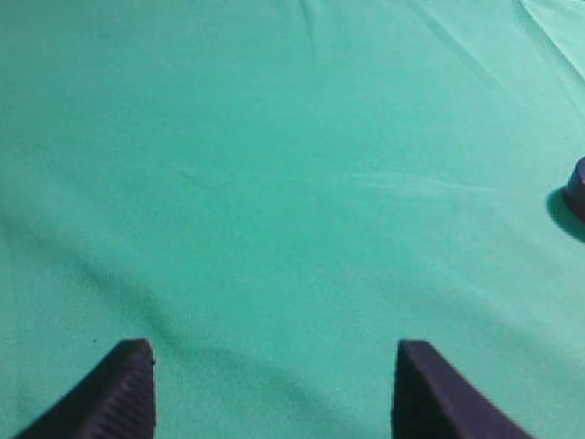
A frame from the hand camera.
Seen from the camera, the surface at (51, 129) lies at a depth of 13.7 in.
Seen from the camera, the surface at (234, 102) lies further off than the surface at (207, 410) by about 6.4 in.
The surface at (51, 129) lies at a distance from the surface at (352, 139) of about 6.6 in.
